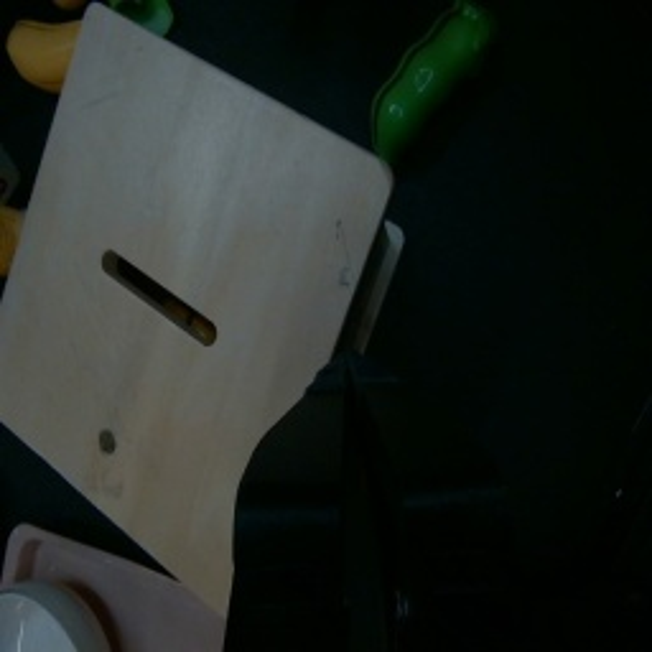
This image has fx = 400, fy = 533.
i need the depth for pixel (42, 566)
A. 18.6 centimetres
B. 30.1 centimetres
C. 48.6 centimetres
B. 30.1 centimetres
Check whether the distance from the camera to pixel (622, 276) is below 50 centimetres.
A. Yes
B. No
A. Yes
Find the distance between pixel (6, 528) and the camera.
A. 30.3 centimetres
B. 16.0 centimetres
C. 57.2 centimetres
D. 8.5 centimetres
A. 30.3 centimetres
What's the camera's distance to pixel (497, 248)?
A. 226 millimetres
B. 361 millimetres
A. 226 millimetres
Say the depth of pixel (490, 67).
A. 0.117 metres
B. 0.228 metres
B. 0.228 metres
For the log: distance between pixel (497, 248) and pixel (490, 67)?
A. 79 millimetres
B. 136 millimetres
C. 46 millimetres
A. 79 millimetres
